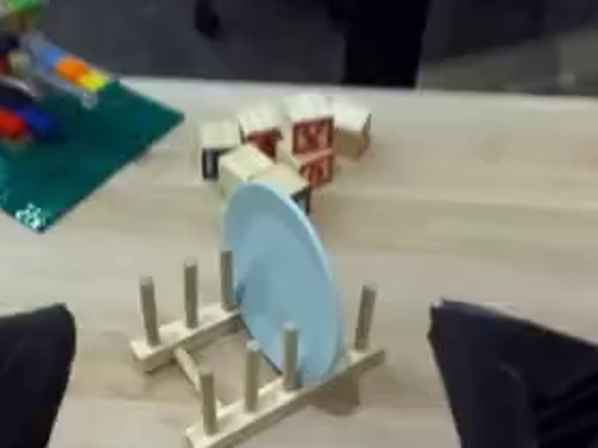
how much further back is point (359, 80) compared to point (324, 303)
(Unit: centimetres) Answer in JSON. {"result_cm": 121.1}
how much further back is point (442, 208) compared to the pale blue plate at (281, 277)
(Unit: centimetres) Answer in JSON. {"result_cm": 14.3}
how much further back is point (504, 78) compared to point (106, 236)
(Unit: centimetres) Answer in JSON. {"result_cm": 154.8}
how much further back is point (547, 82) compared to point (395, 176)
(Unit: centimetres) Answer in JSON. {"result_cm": 147.8}
